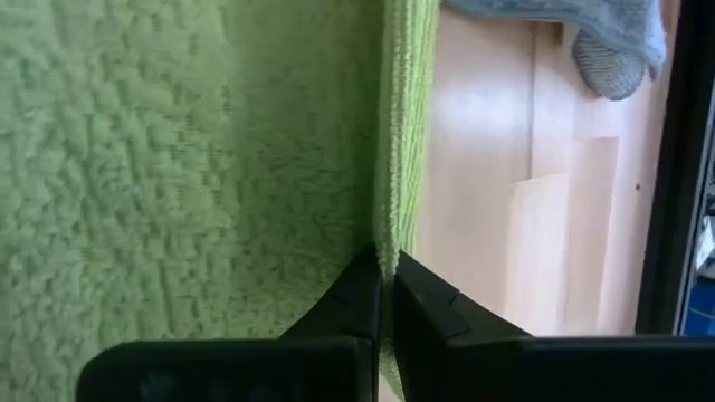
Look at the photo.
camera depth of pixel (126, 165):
7.4 centimeters
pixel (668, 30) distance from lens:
19.0 centimeters
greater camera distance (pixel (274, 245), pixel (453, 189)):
pixel (453, 189)
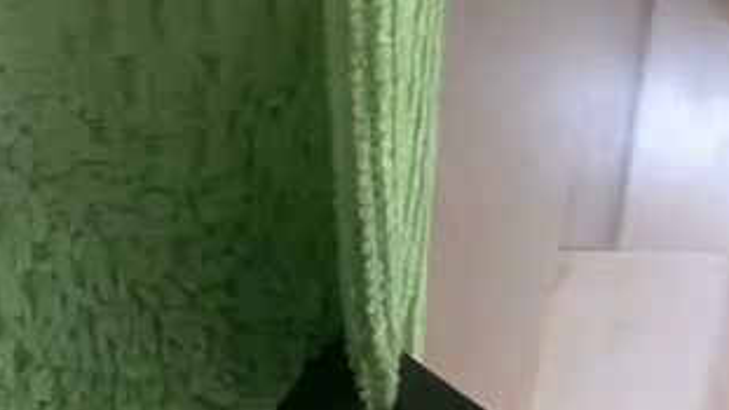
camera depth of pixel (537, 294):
12.3 centimeters
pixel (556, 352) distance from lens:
12.8 centimeters
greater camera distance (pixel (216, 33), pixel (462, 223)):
pixel (462, 223)
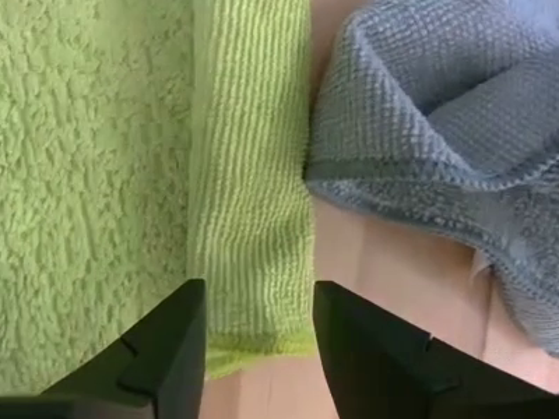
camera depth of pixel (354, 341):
8.4 centimeters
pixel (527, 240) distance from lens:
15.1 centimeters
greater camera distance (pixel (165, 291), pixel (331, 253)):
pixel (331, 253)
